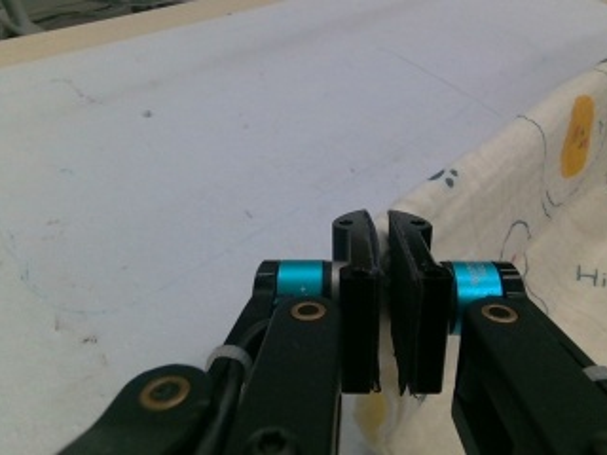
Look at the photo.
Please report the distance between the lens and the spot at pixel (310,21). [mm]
354
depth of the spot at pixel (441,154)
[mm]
246
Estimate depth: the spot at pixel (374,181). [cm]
22.8
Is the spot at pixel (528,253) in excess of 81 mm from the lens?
Yes
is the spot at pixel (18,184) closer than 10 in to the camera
Yes
